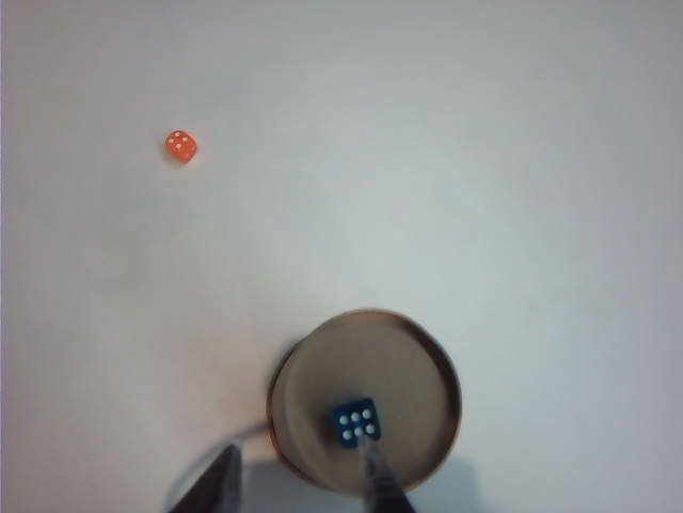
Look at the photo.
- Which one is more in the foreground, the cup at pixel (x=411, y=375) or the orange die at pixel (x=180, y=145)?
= cup
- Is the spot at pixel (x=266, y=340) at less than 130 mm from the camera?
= Nope
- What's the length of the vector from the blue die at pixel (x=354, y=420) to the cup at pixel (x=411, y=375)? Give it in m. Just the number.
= 0.022
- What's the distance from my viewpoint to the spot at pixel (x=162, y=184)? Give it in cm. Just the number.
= 25.4
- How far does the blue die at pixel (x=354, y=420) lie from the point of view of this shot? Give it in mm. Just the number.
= 133
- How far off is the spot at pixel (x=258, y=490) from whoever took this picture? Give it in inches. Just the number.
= 8.4
